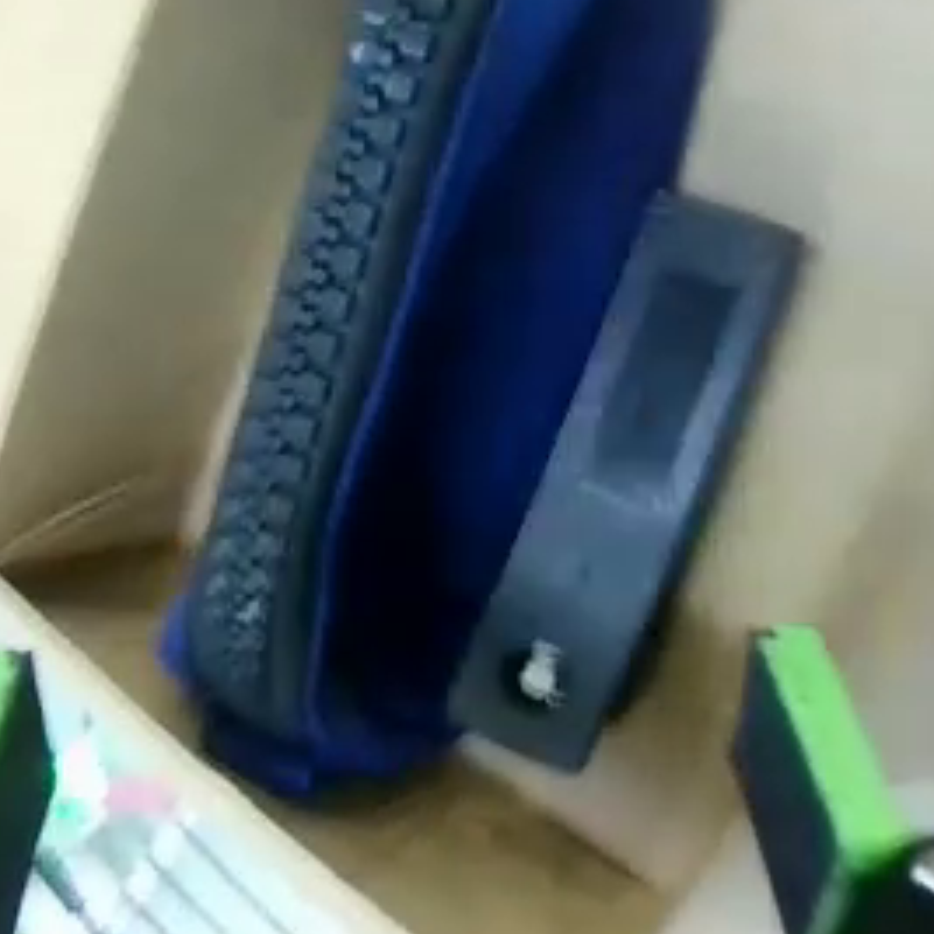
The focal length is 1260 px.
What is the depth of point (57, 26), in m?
0.278
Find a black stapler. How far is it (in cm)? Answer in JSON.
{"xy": [645, 435], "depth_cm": 25.6}
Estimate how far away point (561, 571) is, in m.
0.260
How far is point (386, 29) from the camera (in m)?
0.223
